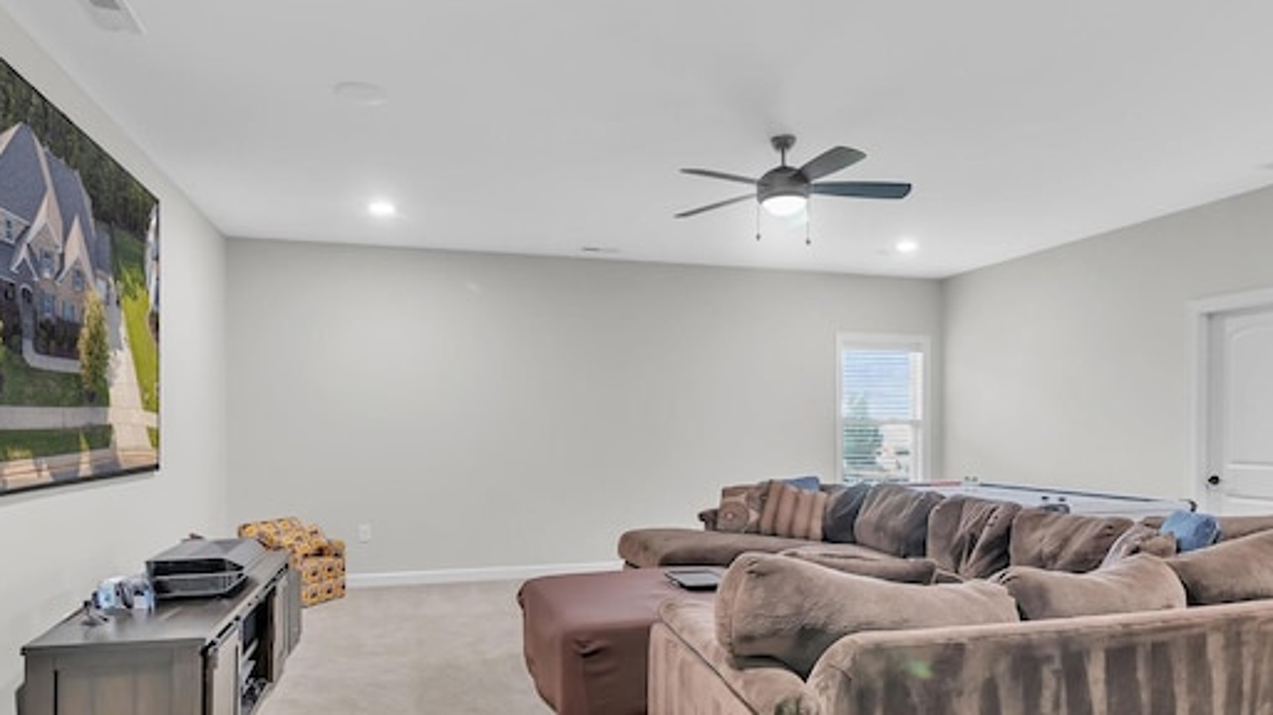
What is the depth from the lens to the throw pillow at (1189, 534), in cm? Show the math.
Opposite edges: (1159, 530), (1220, 530)
Actual size across the view ≈ 20.6 cm
Size in pixels = 1220 - 1159 = 61 px
Focal length ≈ 810 px
Distance from the camera = focal length · actual size / size in pixels = 810 · 20.6 / 61 = 273.5 cm
